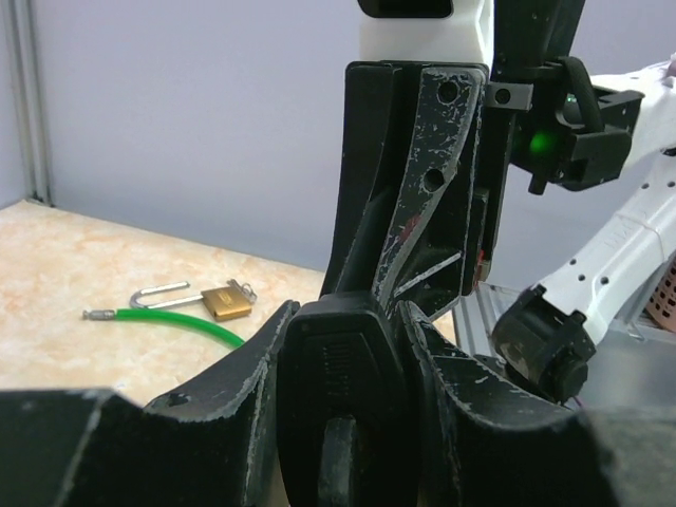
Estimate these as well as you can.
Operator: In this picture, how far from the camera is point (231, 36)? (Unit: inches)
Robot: 25.6in
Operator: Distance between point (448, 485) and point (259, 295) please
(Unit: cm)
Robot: 56.4cm
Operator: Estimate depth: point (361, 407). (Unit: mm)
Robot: 96mm
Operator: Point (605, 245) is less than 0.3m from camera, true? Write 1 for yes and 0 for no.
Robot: 0
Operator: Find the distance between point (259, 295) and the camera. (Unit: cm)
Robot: 61.5cm
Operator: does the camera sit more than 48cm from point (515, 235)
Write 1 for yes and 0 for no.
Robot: 1
